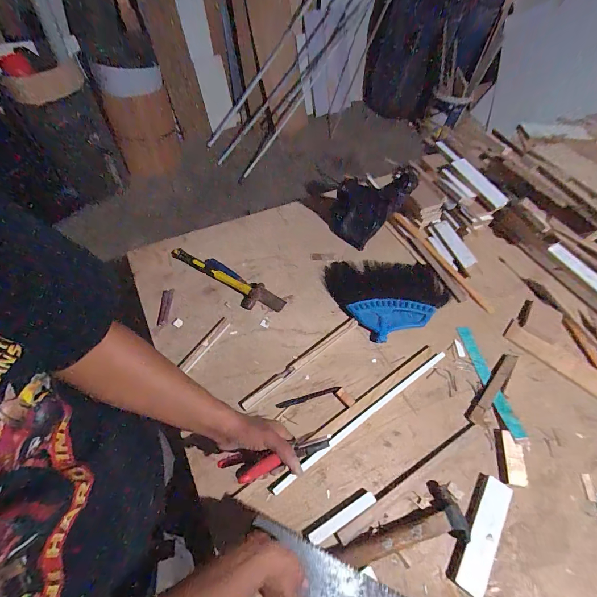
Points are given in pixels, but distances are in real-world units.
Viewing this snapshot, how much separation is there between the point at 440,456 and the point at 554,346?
42.8 centimetres

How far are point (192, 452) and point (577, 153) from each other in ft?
5.603

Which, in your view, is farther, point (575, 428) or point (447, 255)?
point (447, 255)

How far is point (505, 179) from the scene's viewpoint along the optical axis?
935 mm

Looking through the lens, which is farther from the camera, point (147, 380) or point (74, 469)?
point (147, 380)

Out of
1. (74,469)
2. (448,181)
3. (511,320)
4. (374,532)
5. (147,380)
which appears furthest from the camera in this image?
(448,181)

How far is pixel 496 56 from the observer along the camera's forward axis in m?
1.763

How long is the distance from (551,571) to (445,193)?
2.923ft

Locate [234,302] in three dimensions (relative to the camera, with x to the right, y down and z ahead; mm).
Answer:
(-166, 11, 823)

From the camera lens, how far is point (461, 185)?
37.83 inches

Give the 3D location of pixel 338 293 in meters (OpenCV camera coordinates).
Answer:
(0.108, -0.015, 0.862)

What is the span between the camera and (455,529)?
0.585 metres

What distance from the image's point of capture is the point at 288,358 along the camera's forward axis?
0.769 meters

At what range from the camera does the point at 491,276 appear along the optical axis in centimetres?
89.5

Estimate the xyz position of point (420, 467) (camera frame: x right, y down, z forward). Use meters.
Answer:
(0.250, 0.345, 0.649)

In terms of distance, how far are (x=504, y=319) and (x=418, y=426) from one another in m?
0.388

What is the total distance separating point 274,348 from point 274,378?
3.27 inches

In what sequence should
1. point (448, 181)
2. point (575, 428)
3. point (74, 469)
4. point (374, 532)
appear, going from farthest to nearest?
1. point (448, 181)
2. point (575, 428)
3. point (374, 532)
4. point (74, 469)

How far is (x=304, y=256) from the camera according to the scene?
91.6 cm

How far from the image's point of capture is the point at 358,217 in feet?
3.076

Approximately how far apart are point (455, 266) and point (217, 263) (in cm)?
66.7

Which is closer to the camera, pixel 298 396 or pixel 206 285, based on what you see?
pixel 298 396

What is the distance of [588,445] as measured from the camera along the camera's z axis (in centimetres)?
68.4
